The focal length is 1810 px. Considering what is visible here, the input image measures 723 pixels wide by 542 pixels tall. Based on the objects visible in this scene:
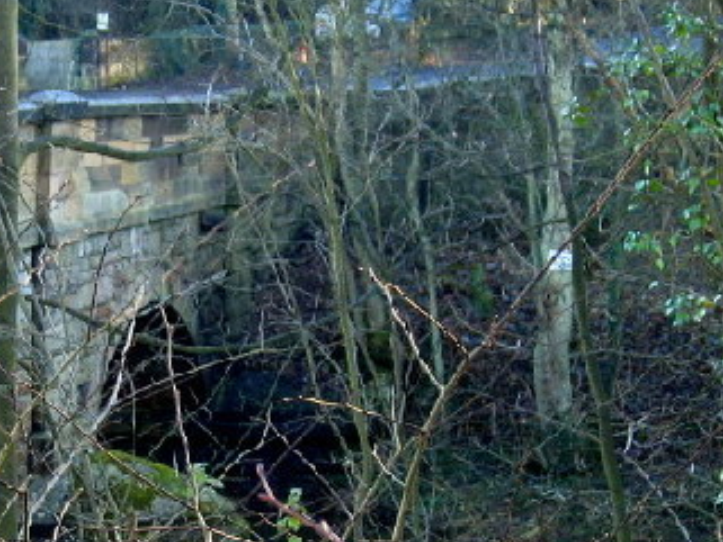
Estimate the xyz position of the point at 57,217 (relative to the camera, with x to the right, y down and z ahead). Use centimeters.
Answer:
(-231, -41, 1370)

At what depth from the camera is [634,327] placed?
14917 mm

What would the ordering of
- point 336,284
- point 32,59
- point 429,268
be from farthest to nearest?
point 32,59
point 429,268
point 336,284

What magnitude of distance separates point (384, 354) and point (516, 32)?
11.4 ft

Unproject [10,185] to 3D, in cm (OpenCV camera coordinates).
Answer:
(-161, -40, 828)

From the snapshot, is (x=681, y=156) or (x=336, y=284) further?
(x=336, y=284)

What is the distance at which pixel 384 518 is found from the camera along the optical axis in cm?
1347

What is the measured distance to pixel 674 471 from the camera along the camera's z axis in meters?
9.99

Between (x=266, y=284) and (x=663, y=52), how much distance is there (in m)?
8.89

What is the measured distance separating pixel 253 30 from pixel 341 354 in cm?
333

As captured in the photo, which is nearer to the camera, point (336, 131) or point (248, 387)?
point (336, 131)

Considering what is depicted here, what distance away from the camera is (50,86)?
16500 millimetres

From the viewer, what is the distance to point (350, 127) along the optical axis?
14.8 metres

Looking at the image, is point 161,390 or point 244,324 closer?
point 161,390

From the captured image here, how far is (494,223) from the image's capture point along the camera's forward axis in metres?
17.0

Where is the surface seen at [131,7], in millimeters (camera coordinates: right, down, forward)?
(-2650, -3042, 20953)

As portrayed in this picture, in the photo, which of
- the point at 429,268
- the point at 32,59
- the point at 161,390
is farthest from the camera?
the point at 32,59

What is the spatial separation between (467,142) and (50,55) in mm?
3946

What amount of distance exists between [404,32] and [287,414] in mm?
3760

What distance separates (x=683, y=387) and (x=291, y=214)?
4.31 meters

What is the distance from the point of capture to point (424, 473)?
47.9 feet

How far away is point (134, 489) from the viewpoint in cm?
1186

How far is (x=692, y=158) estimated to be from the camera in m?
7.30
